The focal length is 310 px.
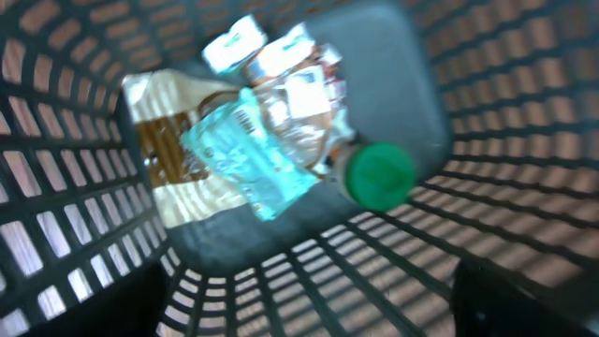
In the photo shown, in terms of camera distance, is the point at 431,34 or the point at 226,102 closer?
the point at 226,102

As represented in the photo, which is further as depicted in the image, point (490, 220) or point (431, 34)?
point (431, 34)

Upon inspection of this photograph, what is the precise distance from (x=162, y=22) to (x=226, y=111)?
0.095 m

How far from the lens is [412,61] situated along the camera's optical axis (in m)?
0.382

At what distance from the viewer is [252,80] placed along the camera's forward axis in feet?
1.014

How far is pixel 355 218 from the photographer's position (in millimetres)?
356

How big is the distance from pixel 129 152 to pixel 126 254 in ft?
0.356

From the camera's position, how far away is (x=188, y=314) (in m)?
0.258

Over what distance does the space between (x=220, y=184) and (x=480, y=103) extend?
298 millimetres

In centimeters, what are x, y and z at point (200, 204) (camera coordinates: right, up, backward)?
(-10.7, -3.7, -32.4)

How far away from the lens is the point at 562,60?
0.247 m

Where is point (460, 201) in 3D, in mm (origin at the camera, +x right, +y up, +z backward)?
(162, -32, -306)

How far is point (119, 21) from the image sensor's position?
20.6cm

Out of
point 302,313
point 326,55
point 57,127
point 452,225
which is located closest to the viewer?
point 57,127

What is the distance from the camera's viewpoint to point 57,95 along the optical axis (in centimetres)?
20.6

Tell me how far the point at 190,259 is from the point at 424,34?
1.238 ft

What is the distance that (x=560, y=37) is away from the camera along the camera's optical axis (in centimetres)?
24.2

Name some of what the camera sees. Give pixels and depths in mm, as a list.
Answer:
- teal packet (249,160): 305 mm
- green-capped bottle (379,175): 287 mm
